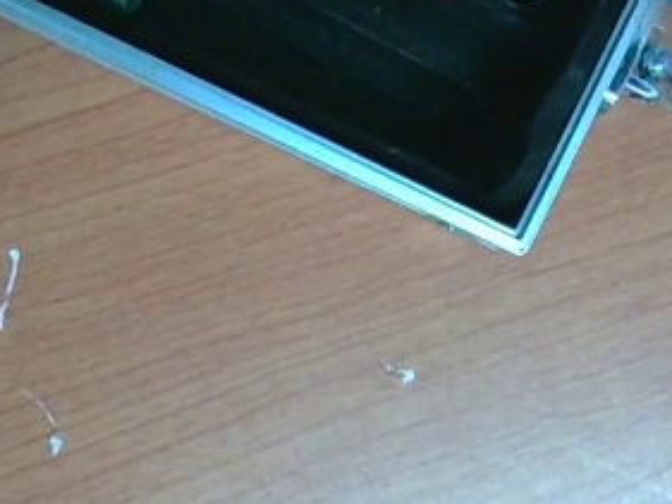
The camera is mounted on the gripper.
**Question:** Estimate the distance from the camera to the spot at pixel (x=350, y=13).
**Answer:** 23.0 centimeters

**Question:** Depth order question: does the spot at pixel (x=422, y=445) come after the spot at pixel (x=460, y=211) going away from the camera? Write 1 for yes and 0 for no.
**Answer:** 1

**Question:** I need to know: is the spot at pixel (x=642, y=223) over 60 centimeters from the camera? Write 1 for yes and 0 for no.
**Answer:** 0

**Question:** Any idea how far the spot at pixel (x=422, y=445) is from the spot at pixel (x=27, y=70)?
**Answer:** 13.9 centimeters

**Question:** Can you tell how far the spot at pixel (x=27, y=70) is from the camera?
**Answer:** 22.5 centimeters

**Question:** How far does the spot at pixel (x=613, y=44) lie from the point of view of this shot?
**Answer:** 20.8 centimeters

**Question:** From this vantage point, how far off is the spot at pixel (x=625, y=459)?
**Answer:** 25.9 centimeters

